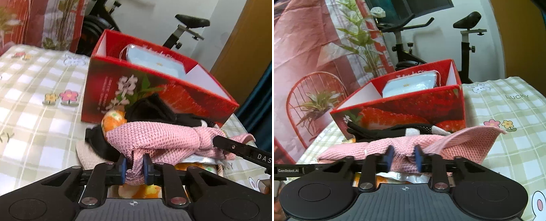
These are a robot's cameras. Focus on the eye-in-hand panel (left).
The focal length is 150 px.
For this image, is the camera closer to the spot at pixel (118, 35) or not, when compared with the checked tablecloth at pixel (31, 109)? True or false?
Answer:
false
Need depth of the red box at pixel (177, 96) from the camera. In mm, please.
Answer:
That's 246 mm.
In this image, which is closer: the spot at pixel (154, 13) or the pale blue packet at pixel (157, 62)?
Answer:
It's the pale blue packet at pixel (157, 62).
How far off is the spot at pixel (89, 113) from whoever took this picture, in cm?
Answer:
About 25.4 cm.
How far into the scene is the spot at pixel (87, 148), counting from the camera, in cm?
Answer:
Maybe 19.9 cm.
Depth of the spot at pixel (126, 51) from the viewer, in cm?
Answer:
It's 40.3 cm away.
